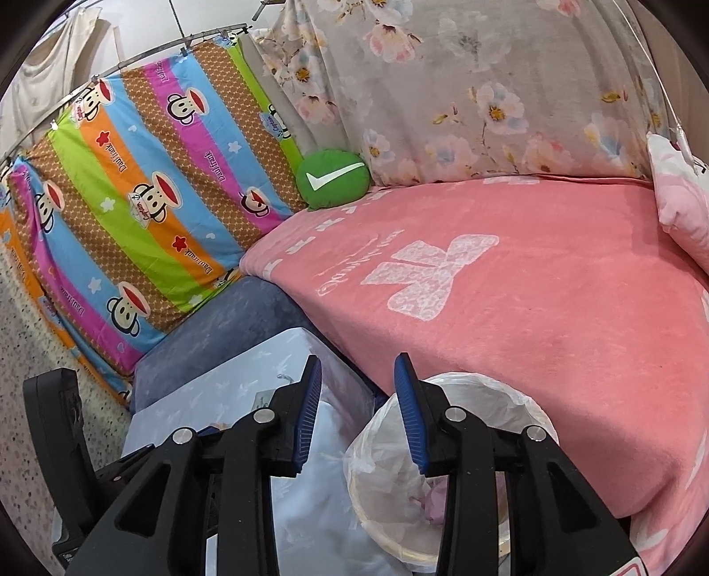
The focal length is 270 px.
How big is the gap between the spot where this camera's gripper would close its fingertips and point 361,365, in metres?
0.529

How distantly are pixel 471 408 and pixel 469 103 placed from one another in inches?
32.31

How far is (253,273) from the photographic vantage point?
107.0 centimetres

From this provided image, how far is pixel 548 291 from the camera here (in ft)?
1.146

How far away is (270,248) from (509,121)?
993 millimetres

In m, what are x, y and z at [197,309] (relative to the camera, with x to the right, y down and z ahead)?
(-0.702, 0.052, 1.072)

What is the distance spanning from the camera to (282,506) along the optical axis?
0.284m

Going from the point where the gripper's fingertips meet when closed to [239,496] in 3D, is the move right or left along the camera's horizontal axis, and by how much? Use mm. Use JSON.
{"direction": "left", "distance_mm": 30}

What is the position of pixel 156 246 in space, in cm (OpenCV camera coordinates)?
(-79.4, -20.5, 86.7)

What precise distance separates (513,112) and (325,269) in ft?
2.342

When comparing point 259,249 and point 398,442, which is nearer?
point 398,442

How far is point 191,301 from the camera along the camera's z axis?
40.98 inches

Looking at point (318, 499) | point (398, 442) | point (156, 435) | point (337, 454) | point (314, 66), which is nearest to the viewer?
point (318, 499)

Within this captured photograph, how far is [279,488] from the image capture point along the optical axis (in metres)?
0.309

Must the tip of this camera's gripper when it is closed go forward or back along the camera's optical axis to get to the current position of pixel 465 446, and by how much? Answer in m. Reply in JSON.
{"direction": "back", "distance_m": 0.063}

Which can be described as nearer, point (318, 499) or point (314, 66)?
point (318, 499)

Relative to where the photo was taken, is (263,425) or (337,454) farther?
(337,454)

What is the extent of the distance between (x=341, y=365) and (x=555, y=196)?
69.4cm

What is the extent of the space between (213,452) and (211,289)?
1.197 metres

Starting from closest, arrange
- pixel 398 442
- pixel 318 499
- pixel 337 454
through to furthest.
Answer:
pixel 318 499 → pixel 337 454 → pixel 398 442

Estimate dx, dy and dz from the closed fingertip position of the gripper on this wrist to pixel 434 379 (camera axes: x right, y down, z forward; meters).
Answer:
(0.106, 0.075, 0.226)

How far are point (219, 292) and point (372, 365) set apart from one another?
870mm

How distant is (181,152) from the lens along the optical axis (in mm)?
827

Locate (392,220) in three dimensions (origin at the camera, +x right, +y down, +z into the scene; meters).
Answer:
(0.109, -0.237, 0.810)

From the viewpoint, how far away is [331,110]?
101.1 cm

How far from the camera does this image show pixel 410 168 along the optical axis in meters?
1.032

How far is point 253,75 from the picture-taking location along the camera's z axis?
36.13 inches
